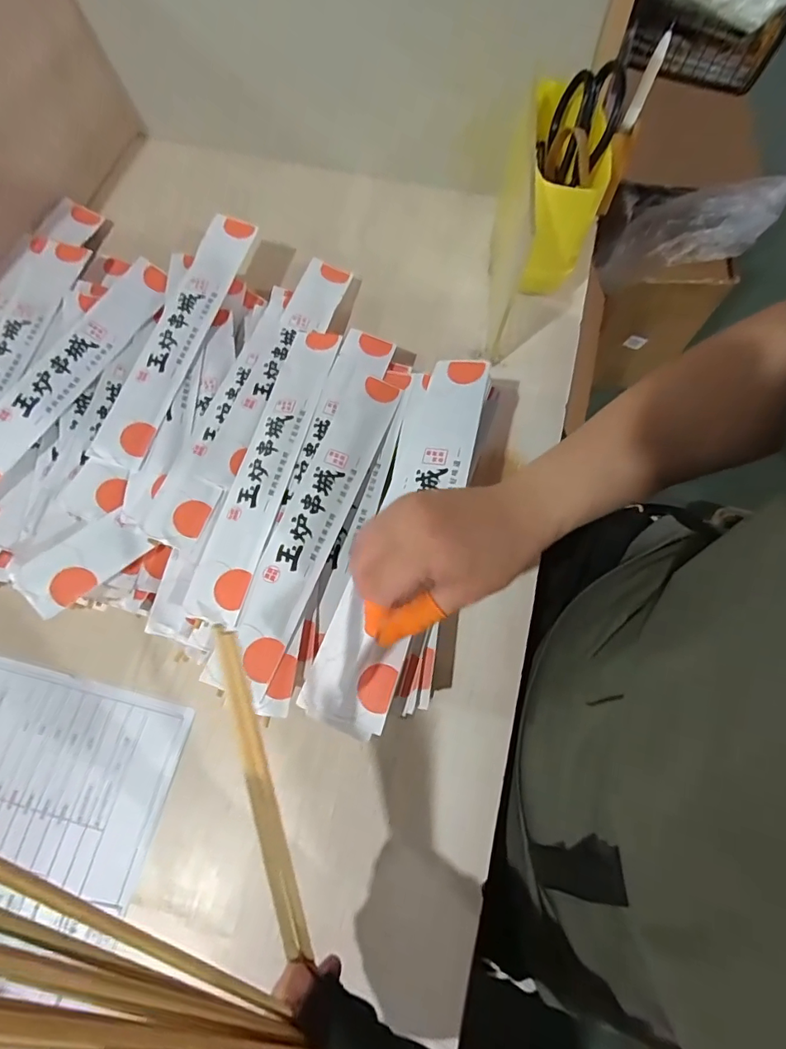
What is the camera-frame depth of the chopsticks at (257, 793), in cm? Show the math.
Opposite edges: (223, 628), (302, 962)
True span across the view ≈ 16.5 cm
Span in pixels = √((302 - 223)² + (962 - 628)²) = 343 px
Focal length ≈ 500 px
Distance from the camera = focal length · true span / span in pixels = 500 · 16.5 / 343 = 24.1 cm
